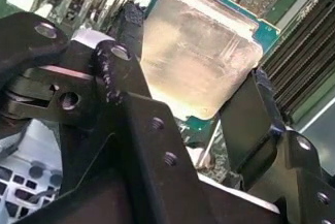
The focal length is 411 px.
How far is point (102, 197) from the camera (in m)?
0.071
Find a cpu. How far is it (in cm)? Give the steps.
Position in the image: (198, 54)
Edges: (144, 24), (242, 82)
Apparent size = sqrt((242 - 144)^2 + (82 - 24)^2) = 114 px
Physical size ≈ 4.1 cm
Depth = focal length * physical size / apparent size = 411 * 4.1 / 114 = 14.8 cm
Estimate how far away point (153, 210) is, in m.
0.066
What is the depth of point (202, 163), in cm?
28.1
